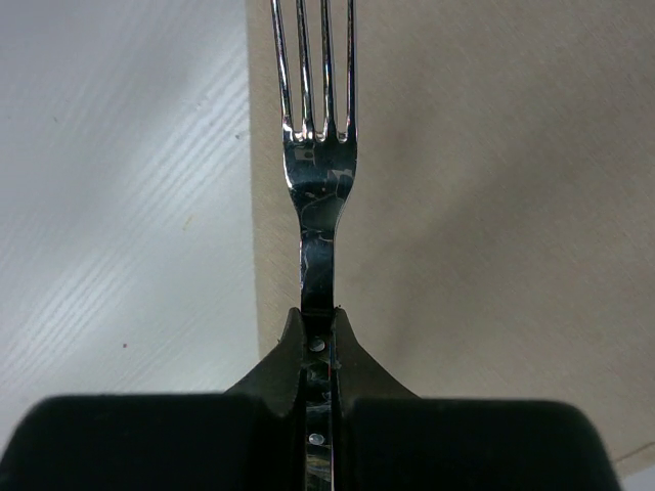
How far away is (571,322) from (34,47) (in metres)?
0.304

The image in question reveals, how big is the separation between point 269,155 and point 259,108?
0.022 metres

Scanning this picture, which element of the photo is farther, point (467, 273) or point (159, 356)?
point (159, 356)

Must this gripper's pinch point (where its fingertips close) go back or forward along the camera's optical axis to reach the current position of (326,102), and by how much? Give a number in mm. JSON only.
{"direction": "back", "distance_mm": 21}

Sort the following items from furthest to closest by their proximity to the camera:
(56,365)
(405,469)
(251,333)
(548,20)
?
(56,365) > (251,333) > (548,20) > (405,469)

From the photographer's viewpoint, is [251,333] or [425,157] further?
[251,333]

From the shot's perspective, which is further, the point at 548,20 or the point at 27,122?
the point at 27,122

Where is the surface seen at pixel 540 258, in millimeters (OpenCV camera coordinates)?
(106, 6, 197)

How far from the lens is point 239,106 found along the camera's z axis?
191 mm

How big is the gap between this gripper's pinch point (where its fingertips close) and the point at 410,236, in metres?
0.073

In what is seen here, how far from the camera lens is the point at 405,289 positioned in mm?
212

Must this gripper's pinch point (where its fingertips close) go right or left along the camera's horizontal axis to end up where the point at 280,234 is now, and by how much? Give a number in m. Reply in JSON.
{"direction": "left", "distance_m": 0.021}

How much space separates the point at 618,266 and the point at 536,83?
98 millimetres

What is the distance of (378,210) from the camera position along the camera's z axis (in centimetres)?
19.8

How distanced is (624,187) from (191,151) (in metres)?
0.206

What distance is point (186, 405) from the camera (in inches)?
1.30

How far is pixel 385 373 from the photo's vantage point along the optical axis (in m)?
0.083

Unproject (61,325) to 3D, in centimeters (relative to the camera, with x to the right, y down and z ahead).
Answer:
(-16.9, 5.1, 25.4)

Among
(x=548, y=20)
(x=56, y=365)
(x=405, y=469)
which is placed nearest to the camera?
(x=405, y=469)

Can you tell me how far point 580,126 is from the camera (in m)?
0.174

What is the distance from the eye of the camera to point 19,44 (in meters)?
0.195

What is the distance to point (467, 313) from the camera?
212 millimetres

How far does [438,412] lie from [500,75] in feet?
0.579

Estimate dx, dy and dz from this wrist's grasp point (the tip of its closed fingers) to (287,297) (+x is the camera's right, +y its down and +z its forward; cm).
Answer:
(-1.9, 0.7, 7.4)

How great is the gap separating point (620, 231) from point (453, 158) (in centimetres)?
8.7

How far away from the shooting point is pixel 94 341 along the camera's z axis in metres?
0.255

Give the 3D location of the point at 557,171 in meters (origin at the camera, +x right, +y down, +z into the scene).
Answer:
(0.106, -0.034, 0.182)
